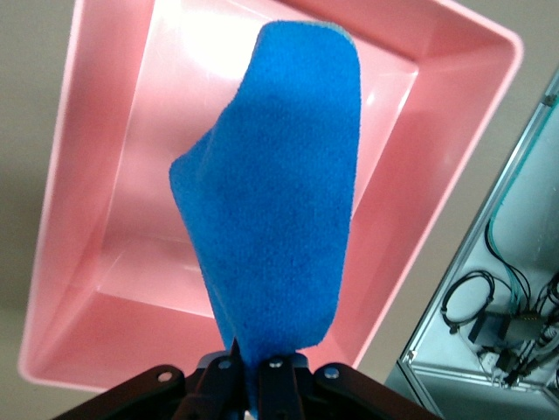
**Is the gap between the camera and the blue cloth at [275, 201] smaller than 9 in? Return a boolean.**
True

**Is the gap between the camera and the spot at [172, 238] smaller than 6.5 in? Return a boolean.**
False

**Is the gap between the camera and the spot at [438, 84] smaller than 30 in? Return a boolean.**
True

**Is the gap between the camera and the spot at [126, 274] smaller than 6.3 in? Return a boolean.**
False

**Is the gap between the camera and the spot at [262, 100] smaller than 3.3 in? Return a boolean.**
False

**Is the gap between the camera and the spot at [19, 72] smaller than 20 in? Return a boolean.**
True

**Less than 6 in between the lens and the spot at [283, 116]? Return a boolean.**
True

